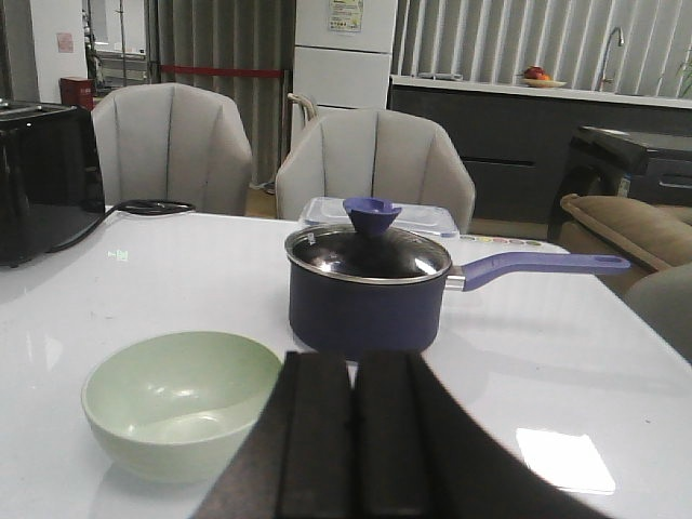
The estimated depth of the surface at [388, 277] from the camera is 19.1in.
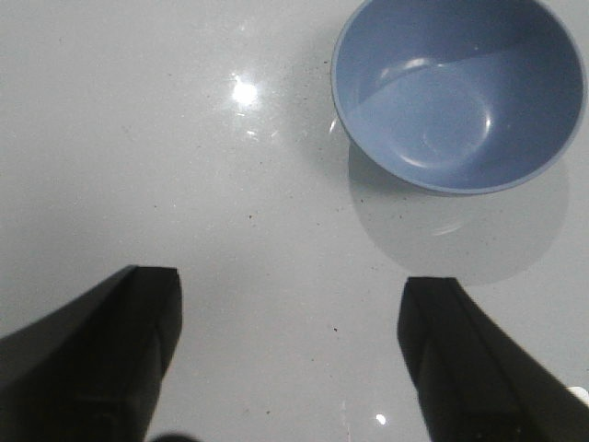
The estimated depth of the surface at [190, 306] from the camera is 10.8in.
